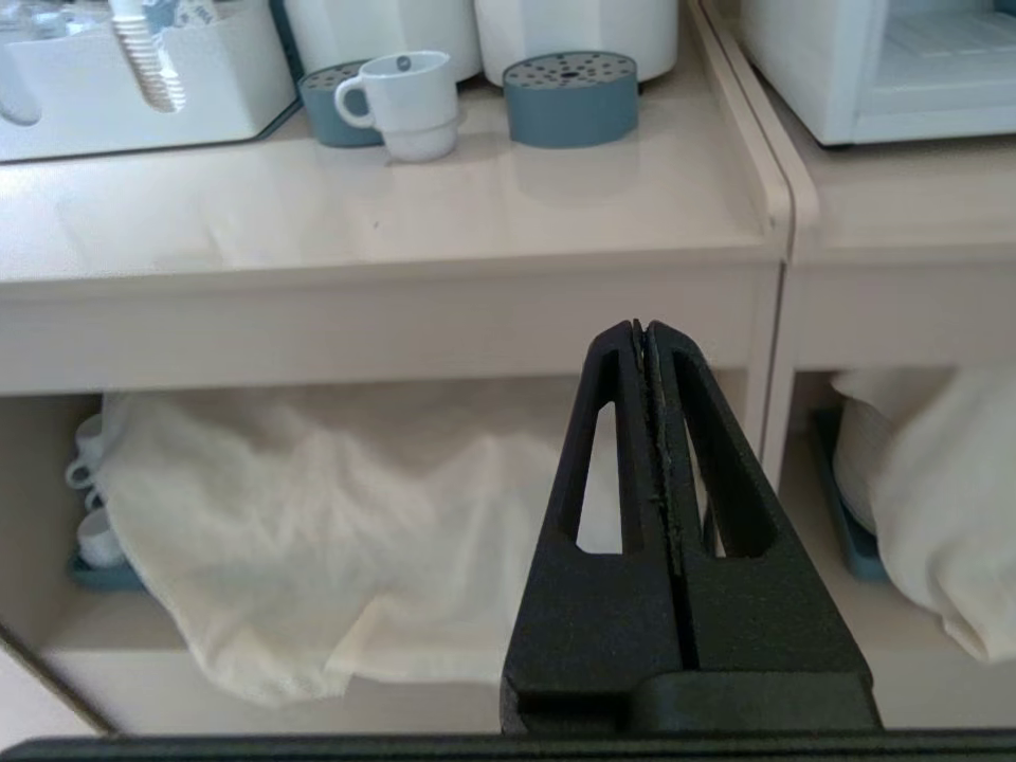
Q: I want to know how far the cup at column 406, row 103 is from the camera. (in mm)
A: 545 mm from the camera.
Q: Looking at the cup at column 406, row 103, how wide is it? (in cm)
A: About 10 cm.
